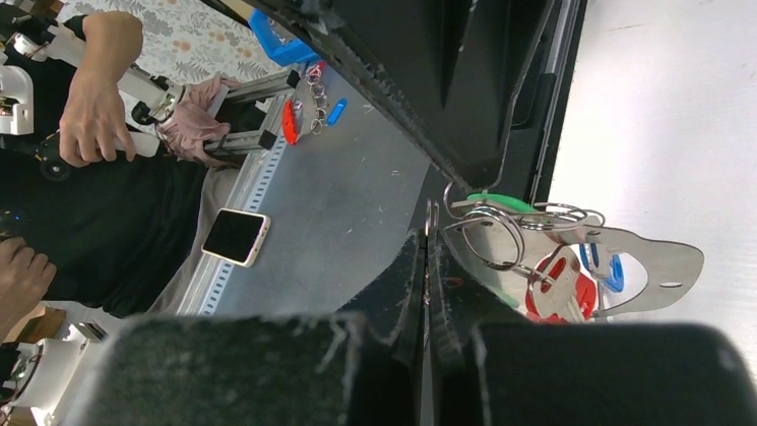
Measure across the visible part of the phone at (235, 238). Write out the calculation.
Real size ≈ 7.9 cm
Edge pixels: (227, 260), (245, 211)
Size in the image = sqrt((245 - 227)^2 + (260 - 211)^2) = 52 px
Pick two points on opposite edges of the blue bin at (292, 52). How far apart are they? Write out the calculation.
Real size ≈ 11.6 cm
Edge pixels: (249, 23), (303, 62)
Size in the image = sqrt((303 - 249)^2 + (62 - 23)^2) = 67 px
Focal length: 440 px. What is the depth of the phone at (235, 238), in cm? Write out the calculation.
Distance = focal length * real size / size in the image = 440 * 7.9 / 52 = 66.8 cm
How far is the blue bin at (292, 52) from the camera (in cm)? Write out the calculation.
Distance = focal length * real size / size in the image = 440 * 11.6 / 67 = 76.2 cm
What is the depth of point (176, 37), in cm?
218.4
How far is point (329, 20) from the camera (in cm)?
8.9
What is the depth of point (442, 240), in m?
0.13
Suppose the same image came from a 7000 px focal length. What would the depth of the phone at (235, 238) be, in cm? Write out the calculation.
Distance = focal length * real size / size in the image = 7000 * 7.9 / 52 = 1063.5 cm
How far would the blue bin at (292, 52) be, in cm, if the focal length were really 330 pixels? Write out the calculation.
Distance = focal length * real size / size in the image = 330 * 11.6 / 67 = 57.1 cm
